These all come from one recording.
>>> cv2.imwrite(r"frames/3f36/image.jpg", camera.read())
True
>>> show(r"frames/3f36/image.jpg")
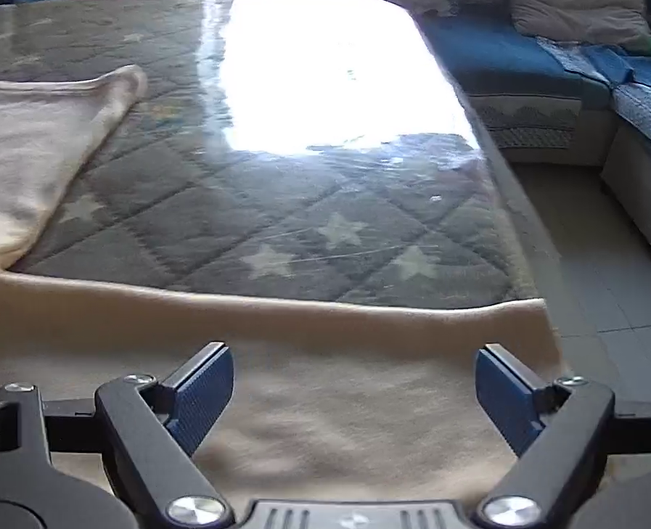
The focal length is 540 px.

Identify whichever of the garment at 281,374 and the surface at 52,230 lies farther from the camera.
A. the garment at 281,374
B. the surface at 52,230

B.

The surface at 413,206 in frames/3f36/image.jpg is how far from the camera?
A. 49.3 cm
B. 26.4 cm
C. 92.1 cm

B.

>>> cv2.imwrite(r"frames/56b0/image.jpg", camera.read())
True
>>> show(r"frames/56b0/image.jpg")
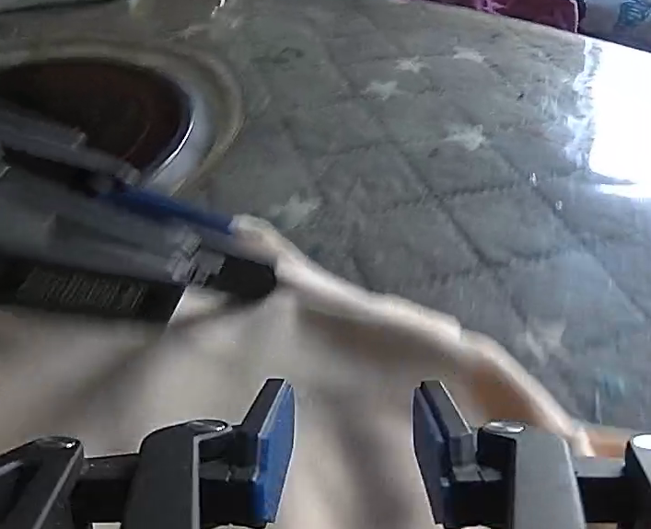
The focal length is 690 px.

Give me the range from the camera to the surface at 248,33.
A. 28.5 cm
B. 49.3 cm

B.

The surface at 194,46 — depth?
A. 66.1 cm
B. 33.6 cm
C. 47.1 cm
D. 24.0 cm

C.

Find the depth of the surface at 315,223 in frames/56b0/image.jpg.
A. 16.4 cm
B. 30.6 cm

B.

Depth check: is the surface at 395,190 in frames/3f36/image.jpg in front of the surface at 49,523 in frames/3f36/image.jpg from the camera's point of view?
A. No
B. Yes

A.

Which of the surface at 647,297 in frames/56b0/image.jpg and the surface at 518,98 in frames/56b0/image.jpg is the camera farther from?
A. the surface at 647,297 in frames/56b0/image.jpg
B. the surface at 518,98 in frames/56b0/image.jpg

B.

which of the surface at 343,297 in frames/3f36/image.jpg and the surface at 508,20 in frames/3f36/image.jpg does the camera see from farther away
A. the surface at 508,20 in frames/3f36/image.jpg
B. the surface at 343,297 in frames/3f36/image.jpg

A.

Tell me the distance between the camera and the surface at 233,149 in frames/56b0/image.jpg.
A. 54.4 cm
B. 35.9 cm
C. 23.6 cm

B.

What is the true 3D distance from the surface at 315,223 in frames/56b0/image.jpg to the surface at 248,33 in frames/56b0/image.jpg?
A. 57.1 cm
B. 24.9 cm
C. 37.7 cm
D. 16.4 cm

B.

